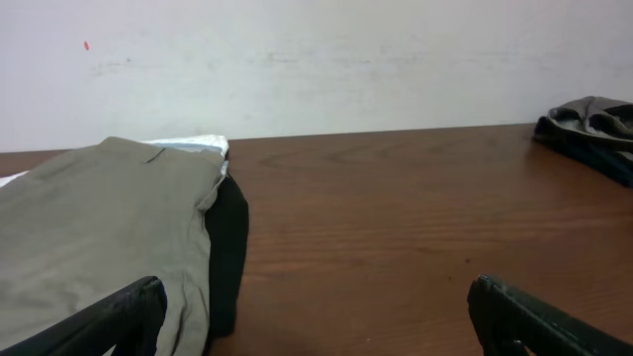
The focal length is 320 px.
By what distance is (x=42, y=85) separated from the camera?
48.9cm

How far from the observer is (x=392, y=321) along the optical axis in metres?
0.28

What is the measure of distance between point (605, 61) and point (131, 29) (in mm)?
965

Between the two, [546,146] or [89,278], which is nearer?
[89,278]

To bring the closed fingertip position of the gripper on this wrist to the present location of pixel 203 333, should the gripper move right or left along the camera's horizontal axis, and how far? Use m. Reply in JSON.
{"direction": "left", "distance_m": 0.087}

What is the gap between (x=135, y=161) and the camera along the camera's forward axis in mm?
455

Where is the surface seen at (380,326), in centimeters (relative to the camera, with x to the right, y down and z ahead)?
(5.2, 12.8, 27.7)

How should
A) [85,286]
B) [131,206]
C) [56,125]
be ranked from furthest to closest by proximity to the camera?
[56,125] > [131,206] > [85,286]

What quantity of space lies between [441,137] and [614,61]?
0.47m

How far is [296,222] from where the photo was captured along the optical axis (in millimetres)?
397

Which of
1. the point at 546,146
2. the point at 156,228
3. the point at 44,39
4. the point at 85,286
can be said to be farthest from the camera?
the point at 546,146

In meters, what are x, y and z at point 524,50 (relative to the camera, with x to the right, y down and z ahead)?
(0.424, -0.264, 0.657)

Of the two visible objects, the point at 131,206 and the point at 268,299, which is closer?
the point at 268,299

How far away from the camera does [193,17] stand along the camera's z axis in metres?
0.49

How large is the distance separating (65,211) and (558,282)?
1.799 feet

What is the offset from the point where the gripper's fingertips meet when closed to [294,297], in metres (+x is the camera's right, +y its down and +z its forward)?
(-0.023, 0.077, 0.204)

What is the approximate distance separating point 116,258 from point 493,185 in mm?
504

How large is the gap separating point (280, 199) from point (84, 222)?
22.6 centimetres

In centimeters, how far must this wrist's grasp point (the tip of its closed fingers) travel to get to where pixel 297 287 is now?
22.7

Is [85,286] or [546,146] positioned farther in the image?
[546,146]

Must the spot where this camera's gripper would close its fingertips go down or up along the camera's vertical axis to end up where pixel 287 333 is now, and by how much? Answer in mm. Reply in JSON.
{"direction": "down", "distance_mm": 96}

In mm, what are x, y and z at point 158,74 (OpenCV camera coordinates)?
(-262, -169, 519)

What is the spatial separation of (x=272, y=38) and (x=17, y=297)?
46.1cm

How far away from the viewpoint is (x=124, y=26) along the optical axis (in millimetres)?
476

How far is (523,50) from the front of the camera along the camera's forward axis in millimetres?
657

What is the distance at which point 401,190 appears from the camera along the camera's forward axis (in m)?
0.47

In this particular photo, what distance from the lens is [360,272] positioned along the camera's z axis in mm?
330
